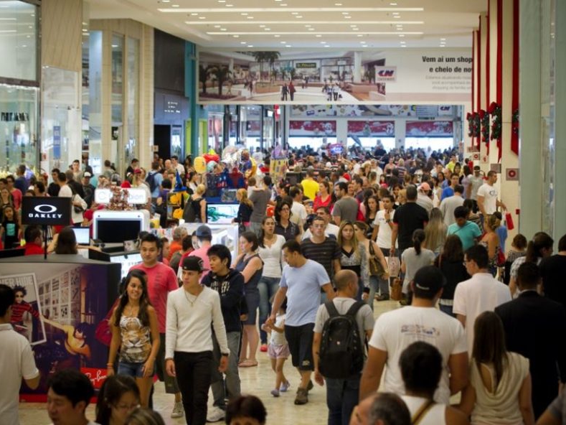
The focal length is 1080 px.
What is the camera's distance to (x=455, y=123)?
63.8 metres

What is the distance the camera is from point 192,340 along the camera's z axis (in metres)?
7.64

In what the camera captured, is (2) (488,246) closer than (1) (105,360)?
No

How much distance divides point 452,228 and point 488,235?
0.50 meters

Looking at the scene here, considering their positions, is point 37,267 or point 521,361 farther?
point 37,267

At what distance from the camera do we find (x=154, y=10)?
93.5 ft

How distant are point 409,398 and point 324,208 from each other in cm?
678

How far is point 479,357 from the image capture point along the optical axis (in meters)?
5.66

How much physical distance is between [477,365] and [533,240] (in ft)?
11.7

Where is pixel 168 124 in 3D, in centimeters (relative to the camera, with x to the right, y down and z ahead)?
(-387, -298, 3664)

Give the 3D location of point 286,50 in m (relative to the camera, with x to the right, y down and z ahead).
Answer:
(0.13, -5.94, 39.66)

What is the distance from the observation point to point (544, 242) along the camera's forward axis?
8857 mm

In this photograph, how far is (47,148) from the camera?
79.8 feet

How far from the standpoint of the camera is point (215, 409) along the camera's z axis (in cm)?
893

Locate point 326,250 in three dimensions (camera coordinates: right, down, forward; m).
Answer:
(0.41, 0.36, 10.23)

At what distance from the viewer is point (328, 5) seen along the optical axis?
87.8ft

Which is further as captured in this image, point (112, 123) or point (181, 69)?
point (181, 69)

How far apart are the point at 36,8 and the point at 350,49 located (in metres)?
17.9

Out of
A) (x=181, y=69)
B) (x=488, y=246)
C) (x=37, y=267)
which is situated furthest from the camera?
(x=181, y=69)

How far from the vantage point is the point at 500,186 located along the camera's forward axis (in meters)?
23.2

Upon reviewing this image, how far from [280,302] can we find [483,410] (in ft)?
12.7

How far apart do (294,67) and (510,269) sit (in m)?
30.5

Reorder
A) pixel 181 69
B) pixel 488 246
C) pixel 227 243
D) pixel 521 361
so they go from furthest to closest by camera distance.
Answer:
pixel 181 69 → pixel 227 243 → pixel 488 246 → pixel 521 361
